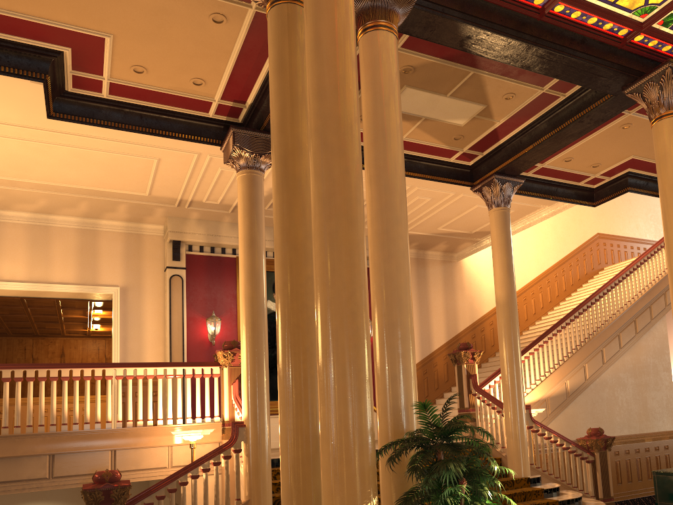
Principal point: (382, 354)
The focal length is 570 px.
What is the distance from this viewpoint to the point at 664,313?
13305 mm

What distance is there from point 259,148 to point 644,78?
485cm

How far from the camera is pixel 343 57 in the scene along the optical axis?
147 inches

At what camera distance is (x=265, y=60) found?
6624mm

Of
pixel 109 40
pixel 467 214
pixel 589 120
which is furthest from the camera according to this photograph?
pixel 467 214

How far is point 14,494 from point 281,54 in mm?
14469

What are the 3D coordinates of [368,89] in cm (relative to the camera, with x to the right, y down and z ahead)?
(-15, -228, 492)

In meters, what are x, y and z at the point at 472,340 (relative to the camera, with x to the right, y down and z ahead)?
(2.45, -0.36, 15.35)

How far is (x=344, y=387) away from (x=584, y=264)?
15.9m

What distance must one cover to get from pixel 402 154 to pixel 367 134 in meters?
0.35

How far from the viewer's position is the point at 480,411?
33.2ft

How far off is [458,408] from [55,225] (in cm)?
856

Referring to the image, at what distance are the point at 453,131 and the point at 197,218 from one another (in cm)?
579

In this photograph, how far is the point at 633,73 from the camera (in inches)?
272

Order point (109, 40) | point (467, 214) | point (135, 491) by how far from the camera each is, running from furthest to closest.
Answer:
point (135, 491) → point (467, 214) → point (109, 40)

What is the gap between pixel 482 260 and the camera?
1588cm

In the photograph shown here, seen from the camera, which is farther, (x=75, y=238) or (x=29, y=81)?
(x=75, y=238)

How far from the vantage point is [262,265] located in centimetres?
754

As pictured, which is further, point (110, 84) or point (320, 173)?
point (110, 84)

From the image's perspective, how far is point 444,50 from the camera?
6.66m

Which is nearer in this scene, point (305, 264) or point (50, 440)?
point (305, 264)

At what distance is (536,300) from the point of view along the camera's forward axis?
54.4ft

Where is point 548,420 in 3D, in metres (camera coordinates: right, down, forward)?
(3.31, 1.30, 11.26)
